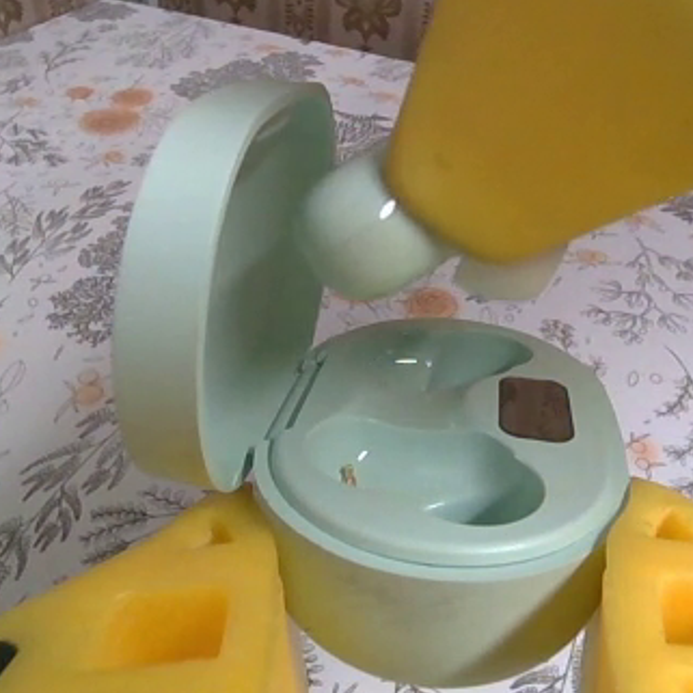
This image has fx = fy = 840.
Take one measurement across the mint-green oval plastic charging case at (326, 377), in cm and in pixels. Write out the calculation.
True size: about 5.7 cm
Endpoints: (143, 185), (572, 635)
Size in pixels = sqrt((572 - 143)^2 + (635 - 185)^2) = 622 px
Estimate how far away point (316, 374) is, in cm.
10.1
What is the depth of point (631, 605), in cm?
6.6
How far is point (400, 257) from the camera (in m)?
0.081
